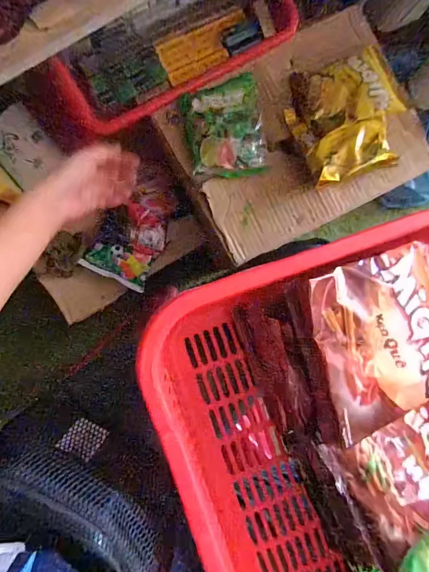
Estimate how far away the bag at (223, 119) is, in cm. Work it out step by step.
Edges: (215, 85), (232, 177)
True size: about 15.5 cm
Size in the image = sqrt((232 - 215)^2 + (177 - 85)^2) = 94 px
Focal length: about 350 px
Depth = focal length * true size / size in the image = 350 * 15.5 / 94 = 57.7 cm
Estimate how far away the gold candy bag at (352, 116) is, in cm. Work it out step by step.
Edges: (290, 138), (403, 99)
True size: about 19.3 cm
Size in the image = sqrt((403 - 290)^2 + (138 - 99)^2) = 120 px
Depth = focal length * true size / size in the image = 350 * 19.3 / 120 = 56.3 cm
